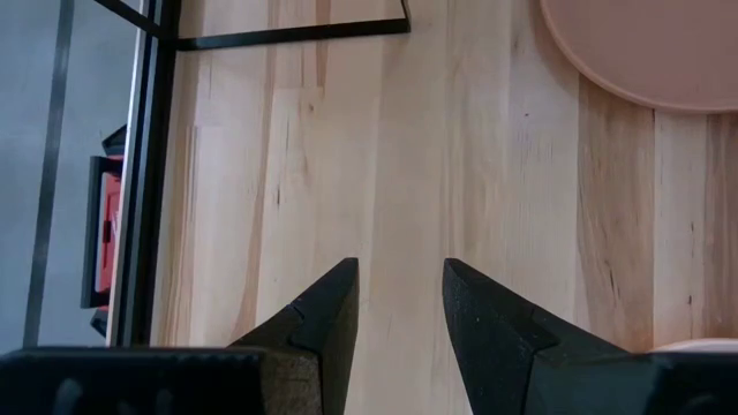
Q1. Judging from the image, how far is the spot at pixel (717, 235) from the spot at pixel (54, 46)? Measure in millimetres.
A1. Approximately 2050 mm.

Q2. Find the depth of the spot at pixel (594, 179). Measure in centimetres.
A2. 23.9 cm or so.

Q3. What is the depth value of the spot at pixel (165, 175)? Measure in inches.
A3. I'd say 12.4 in.

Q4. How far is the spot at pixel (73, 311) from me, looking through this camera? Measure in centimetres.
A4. It's about 136.6 cm away.

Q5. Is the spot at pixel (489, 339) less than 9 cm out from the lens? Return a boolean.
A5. True

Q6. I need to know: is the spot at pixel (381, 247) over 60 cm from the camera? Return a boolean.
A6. False

